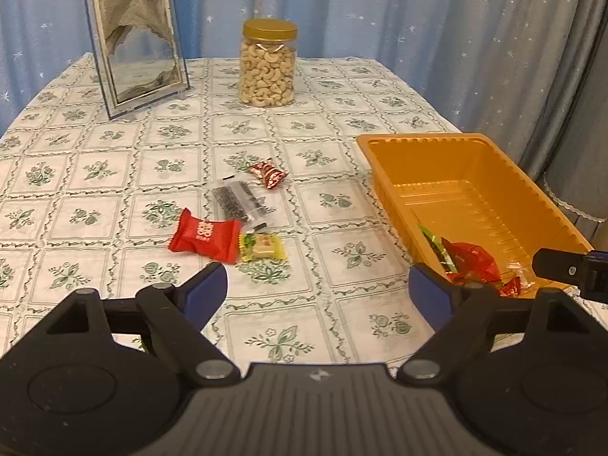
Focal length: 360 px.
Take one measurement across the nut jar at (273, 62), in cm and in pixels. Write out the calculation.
True size ~ 9.5 cm
Edges: (239, 61), (295, 64)
Apparent size = sqrt((295 - 239)**2 + (64 - 61)**2) = 56 px
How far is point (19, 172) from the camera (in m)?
0.37
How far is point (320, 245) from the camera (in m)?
0.37
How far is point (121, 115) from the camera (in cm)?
50.0
